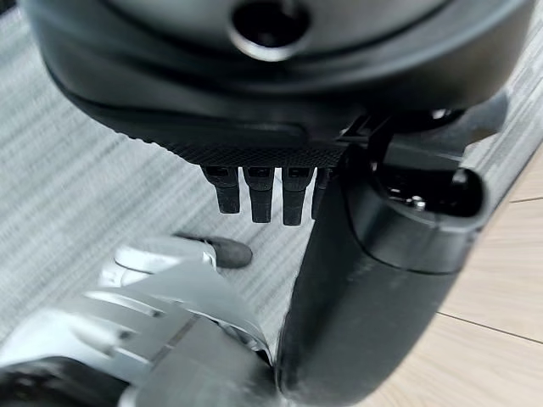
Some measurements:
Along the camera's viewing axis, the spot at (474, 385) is 46.2 cm out.
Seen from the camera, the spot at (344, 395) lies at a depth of 8.3 cm.
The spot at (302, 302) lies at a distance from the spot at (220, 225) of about 53.1 cm.
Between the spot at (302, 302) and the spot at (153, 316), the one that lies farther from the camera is the spot at (153, 316).
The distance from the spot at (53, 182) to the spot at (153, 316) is 57.9 cm.
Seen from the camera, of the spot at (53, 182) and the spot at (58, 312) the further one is the spot at (53, 182).
